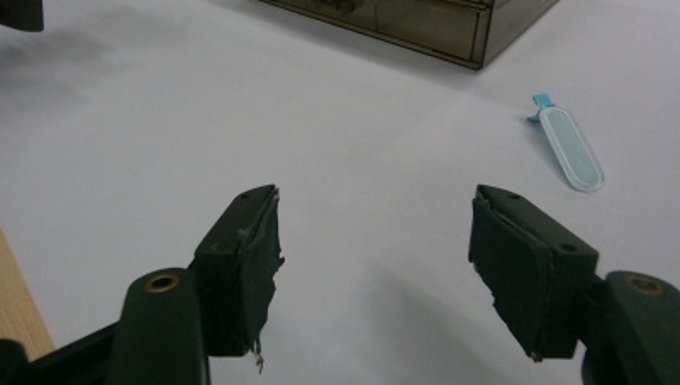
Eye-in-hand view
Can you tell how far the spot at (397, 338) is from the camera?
About 4.9 inches from the camera.
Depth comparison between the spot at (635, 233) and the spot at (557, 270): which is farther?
The more distant is the spot at (635, 233).
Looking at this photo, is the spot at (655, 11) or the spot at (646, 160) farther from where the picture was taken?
The farther one is the spot at (655, 11).
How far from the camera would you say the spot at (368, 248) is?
About 5.9 inches.
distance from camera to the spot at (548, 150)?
It's 6.8 inches away.
